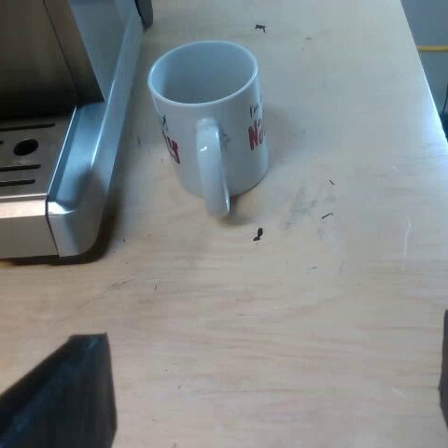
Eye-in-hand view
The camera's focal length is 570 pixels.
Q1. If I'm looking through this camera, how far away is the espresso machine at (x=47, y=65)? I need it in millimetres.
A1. 454 mm.

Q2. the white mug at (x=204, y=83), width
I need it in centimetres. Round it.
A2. 8 cm.

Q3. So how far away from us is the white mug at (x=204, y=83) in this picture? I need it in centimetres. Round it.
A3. 47 cm.

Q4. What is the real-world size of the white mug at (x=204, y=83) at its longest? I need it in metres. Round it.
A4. 0.12 m.

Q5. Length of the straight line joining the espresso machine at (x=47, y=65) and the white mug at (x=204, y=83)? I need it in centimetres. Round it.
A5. 12 cm.

